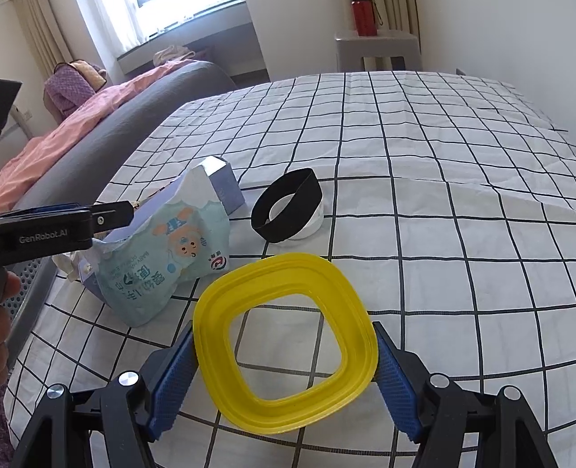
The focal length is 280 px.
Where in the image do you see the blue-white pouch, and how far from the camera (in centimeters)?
(159, 268), 15.9 centimeters

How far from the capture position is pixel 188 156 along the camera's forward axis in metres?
0.342

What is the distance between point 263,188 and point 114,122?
658mm

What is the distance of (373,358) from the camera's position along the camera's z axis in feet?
0.305

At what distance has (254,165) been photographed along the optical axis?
0.924ft

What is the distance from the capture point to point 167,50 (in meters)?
1.755

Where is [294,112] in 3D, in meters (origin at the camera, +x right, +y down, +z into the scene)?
(0.010, -0.172, 0.361)

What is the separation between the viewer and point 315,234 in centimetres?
19.8

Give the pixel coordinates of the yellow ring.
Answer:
(284, 344)

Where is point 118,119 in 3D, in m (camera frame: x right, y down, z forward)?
(-0.486, -0.341, 0.633)

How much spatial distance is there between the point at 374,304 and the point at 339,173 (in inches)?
4.78

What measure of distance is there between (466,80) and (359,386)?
0.547 meters

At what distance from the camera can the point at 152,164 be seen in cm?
35.4

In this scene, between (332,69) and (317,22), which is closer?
(317,22)

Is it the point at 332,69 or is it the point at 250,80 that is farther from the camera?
the point at 250,80

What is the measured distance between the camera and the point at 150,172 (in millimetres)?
340

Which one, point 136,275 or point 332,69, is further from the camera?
point 332,69

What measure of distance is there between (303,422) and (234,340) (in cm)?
8.0

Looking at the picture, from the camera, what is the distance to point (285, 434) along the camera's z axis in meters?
0.109
